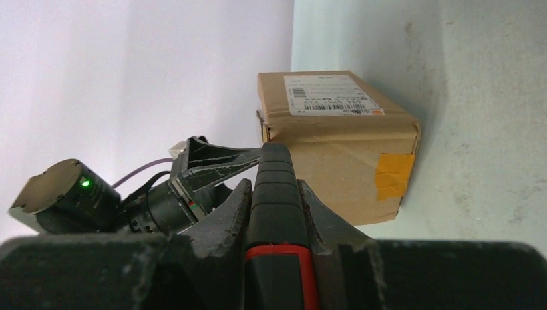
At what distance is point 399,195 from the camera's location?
0.255 m

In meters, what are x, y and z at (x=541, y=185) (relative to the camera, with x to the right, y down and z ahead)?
(0.142, 0.016, 0.149)

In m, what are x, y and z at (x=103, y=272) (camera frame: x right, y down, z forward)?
(-0.020, 0.014, 0.033)

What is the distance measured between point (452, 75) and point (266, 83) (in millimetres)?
174

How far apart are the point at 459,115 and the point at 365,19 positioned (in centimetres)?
21.3

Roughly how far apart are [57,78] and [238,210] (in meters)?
0.816

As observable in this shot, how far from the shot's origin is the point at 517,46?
166 millimetres

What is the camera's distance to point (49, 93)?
0.695 m

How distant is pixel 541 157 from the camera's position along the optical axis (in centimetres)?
15.0

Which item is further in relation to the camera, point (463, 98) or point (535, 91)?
point (463, 98)

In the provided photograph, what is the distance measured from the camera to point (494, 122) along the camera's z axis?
0.177 metres

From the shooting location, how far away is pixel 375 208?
26.2 cm

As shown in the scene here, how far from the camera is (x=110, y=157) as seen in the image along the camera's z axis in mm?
724

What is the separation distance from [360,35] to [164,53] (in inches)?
22.79

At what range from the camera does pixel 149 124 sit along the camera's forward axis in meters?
0.750

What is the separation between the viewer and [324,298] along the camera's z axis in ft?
0.202

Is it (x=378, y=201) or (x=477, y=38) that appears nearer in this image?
(x=477, y=38)

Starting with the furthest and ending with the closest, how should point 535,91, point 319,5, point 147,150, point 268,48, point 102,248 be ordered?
1. point 268,48
2. point 147,150
3. point 319,5
4. point 535,91
5. point 102,248

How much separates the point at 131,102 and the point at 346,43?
0.574 metres

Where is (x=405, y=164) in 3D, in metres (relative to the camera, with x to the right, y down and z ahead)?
(0.110, 0.007, 0.238)

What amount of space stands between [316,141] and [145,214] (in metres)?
0.186

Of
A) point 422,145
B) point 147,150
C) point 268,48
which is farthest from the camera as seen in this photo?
point 268,48

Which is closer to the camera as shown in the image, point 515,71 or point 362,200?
point 515,71
